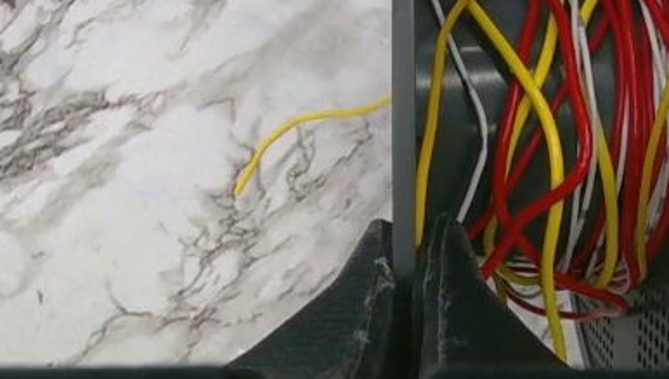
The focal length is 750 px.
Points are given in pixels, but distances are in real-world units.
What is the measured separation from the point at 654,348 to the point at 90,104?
302 mm

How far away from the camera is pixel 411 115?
0.377 ft

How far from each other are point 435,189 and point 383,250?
45 millimetres

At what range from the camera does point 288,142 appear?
1.197 feet

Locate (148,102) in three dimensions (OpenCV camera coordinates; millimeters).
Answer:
(-88, -42, 378)

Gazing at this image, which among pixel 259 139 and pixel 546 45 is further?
pixel 259 139

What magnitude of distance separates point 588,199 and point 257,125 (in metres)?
0.23

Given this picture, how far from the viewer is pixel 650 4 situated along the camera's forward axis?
148 mm

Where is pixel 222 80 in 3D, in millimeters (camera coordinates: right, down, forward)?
(-52, -53, 373)

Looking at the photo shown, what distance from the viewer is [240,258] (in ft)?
1.20

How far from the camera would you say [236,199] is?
367mm

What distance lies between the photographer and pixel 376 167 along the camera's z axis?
35.7 centimetres

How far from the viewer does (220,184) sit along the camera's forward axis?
369 millimetres

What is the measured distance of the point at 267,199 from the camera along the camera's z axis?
0.36 metres

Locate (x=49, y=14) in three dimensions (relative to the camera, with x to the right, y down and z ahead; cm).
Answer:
(-13.8, -8.7, 39.1)

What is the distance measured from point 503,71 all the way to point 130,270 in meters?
0.26

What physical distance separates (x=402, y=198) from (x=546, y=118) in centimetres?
5.3

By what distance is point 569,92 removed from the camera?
153 mm

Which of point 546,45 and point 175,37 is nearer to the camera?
point 546,45

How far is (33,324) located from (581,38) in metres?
0.31
